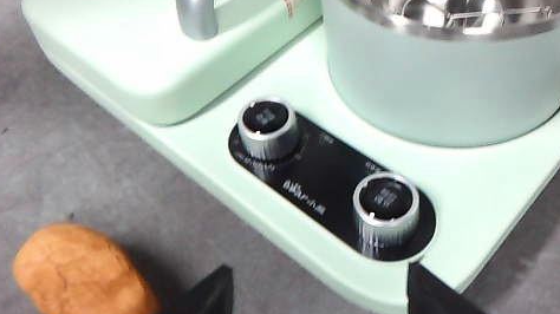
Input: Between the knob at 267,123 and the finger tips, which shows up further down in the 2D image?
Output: the finger tips
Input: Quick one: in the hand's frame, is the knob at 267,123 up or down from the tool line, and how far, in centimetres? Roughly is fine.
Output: down: 2 centimetres
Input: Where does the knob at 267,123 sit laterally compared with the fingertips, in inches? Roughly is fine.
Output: left: 1 inch
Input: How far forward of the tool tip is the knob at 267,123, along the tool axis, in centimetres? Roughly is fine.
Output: approximately 18 centimetres
